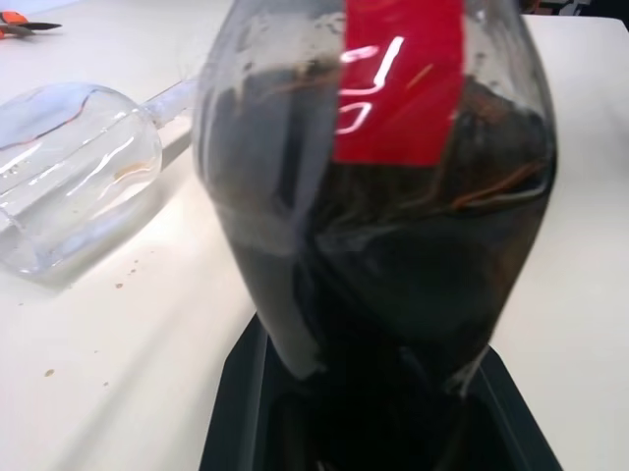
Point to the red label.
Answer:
(397, 78)

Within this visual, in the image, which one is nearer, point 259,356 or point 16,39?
point 259,356

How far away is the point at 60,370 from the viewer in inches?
5.65

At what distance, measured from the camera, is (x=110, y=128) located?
185mm

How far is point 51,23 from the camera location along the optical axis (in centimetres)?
50.8

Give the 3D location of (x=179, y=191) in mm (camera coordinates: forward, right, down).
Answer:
(227, -79, -27)

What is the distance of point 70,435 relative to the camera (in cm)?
12.7

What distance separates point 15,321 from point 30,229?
0.131 ft

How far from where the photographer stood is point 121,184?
19.1 centimetres

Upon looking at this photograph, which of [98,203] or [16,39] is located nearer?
[98,203]

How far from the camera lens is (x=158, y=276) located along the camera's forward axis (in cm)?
18.0

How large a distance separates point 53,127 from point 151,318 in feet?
0.314

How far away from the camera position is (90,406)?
0.134 meters

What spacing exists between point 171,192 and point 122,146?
4.3 cm

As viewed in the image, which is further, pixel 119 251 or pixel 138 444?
pixel 119 251

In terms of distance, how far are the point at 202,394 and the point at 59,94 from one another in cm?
15.1

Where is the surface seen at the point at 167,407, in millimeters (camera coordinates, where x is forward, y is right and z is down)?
(134, -51, 60)

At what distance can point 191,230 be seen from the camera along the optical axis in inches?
8.03
